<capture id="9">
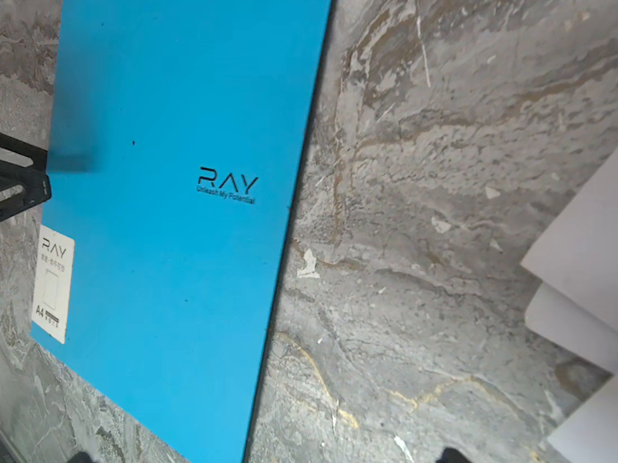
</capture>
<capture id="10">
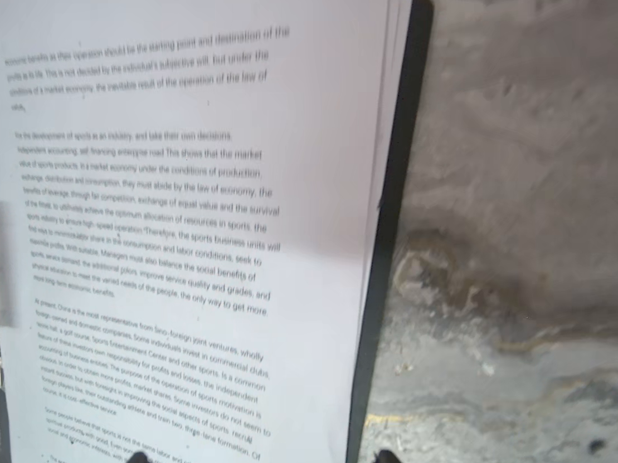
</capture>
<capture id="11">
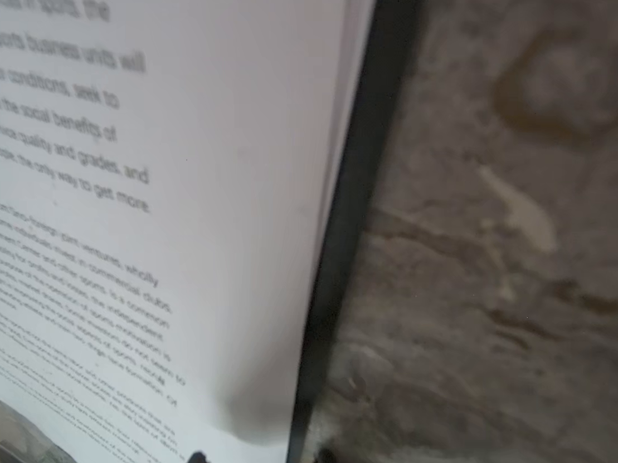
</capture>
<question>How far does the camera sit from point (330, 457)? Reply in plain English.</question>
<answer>8.7 cm, roughly.</answer>
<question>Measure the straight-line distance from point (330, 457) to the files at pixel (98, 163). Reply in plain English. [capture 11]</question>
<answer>Straight line: 8.0 cm.</answer>
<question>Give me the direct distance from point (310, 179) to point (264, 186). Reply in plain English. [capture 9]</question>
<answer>The distance is about 2.6 cm.</answer>
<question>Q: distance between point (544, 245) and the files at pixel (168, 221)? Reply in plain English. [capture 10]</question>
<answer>It's about 13.7 cm.</answer>
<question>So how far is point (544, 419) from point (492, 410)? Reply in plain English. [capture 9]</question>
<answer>Roughly 1.5 cm.</answer>
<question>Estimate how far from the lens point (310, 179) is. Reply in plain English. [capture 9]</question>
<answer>It's about 17.8 cm away.</answer>
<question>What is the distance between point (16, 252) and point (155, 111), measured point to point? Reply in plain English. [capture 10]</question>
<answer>My estimate is 12.2 cm.</answer>
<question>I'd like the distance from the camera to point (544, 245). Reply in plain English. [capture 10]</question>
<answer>12.2 cm.</answer>
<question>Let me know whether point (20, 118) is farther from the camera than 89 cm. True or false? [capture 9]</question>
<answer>false</answer>
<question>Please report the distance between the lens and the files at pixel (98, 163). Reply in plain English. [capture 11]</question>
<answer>7.1 cm.</answer>
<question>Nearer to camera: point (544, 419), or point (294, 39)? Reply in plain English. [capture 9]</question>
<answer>Going with point (544, 419).</answer>
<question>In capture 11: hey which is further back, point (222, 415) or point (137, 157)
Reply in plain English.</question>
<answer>The farther one is point (222, 415).</answer>
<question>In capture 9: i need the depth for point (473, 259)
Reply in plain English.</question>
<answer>That's 14.2 cm.</answer>
